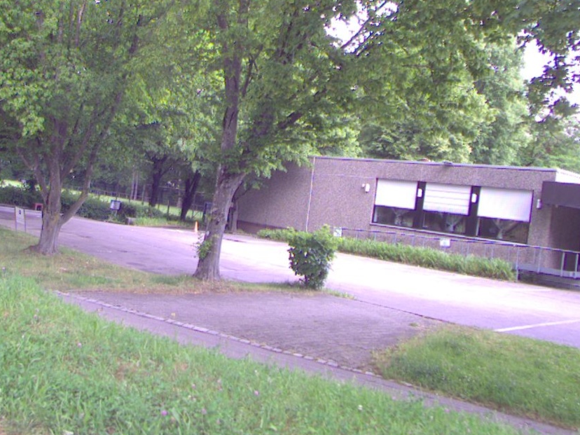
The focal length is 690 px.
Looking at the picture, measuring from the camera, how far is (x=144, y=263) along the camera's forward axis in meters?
18.8

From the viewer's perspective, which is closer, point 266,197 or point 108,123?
point 108,123

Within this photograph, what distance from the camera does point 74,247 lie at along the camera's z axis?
1947cm

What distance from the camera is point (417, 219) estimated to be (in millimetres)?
33134

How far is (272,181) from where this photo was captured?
129 ft

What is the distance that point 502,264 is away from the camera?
28166mm

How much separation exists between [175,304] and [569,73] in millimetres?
7028

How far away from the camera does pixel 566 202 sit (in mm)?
28291

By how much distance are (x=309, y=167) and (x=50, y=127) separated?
76.2ft

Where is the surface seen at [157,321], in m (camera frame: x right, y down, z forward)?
(-2.07, 1.56, 10.67)

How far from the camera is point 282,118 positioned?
45.6 feet

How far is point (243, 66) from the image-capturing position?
16.3m

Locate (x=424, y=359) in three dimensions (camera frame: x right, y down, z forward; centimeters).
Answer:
(189, 198, 1065)

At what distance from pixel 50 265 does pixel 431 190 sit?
72.0 feet

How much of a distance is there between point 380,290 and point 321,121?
7736 millimetres

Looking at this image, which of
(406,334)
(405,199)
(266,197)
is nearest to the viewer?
(406,334)

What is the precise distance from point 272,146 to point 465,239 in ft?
60.3

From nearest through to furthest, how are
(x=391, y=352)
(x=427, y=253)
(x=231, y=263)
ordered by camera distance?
1. (x=391, y=352)
2. (x=231, y=263)
3. (x=427, y=253)

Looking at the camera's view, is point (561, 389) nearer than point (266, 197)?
Yes

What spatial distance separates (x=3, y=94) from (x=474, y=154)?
5879 centimetres

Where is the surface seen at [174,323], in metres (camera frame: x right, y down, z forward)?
(-1.82, 1.61, 10.78)

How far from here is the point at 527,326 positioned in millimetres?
16681
